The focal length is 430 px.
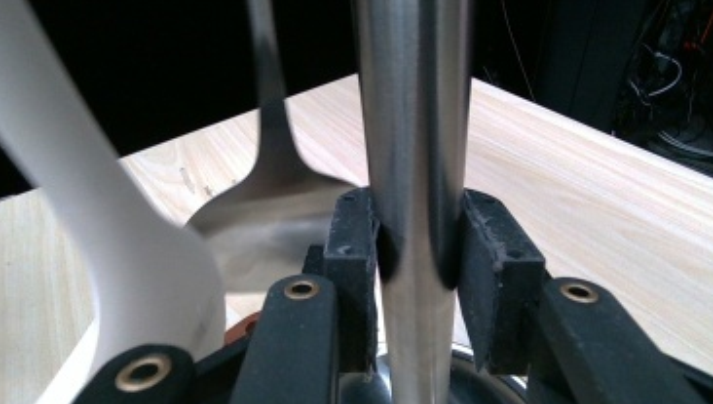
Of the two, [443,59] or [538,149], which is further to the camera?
[538,149]

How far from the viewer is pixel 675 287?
263mm

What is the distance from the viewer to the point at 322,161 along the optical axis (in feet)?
1.32

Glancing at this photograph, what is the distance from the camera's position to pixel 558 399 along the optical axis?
0.07 metres

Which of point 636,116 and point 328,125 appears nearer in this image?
point 328,125

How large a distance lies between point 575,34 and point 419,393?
4.244ft

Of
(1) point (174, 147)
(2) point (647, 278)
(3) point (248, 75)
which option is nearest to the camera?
(2) point (647, 278)

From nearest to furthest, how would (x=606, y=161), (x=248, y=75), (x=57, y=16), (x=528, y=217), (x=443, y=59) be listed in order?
(x=443, y=59) → (x=528, y=217) → (x=606, y=161) → (x=57, y=16) → (x=248, y=75)

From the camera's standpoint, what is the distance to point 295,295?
0.225ft

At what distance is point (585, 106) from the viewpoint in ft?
4.01

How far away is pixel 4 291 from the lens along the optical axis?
1.026 feet

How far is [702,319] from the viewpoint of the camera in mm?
245

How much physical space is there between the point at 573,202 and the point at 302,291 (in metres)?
0.32

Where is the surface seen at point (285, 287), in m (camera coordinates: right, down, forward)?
(-0.012, 0.014, 0.070)

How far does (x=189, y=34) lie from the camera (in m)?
0.95

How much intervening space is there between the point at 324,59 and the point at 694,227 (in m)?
1.02

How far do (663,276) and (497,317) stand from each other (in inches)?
10.61

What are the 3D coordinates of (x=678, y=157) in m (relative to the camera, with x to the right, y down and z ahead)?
(1.134, -0.158, 1.430)

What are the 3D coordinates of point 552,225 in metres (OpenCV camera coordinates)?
(0.148, 0.018, 0.314)

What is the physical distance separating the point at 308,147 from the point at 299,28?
2.534ft

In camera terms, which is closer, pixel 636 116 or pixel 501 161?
pixel 501 161

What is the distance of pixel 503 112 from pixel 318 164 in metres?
0.21

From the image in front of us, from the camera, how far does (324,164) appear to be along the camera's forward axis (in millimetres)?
396
